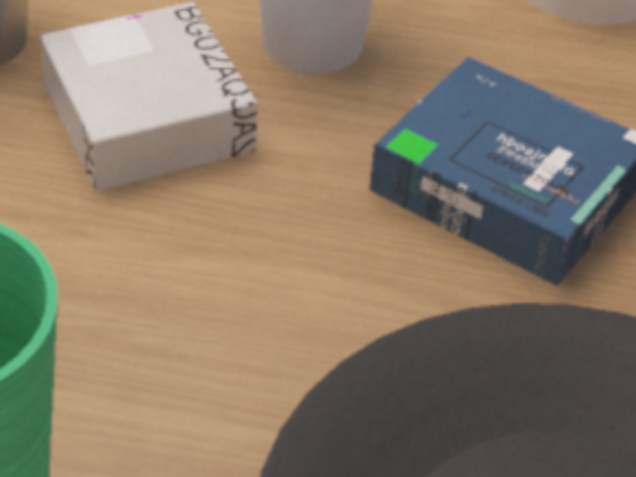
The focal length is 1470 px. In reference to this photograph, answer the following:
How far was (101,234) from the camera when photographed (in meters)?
0.581

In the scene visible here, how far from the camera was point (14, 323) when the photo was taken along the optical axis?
0.443 meters

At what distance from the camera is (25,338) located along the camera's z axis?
44.2cm

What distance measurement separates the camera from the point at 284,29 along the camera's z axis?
2.118ft

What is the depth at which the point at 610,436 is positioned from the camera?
0.519 metres

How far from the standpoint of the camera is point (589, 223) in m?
0.571

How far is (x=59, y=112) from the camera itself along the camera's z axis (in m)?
0.627

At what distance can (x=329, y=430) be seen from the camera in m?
0.498
